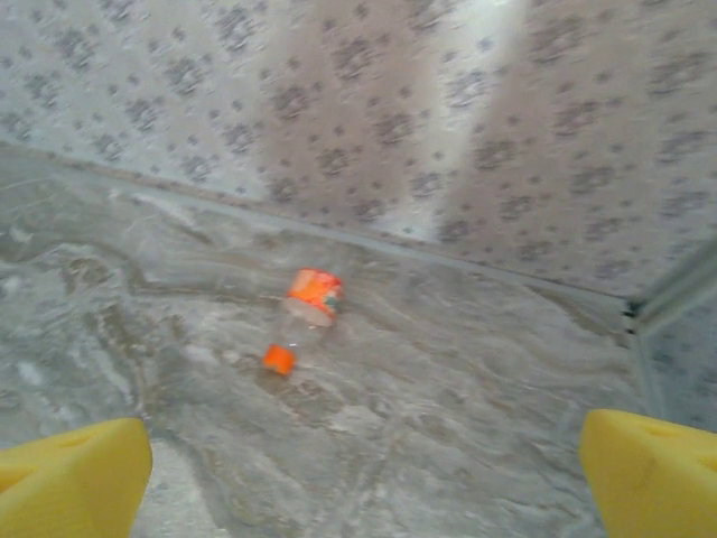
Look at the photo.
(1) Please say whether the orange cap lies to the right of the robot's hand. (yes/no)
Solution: no
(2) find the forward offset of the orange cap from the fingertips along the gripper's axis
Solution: ~11.4 inches
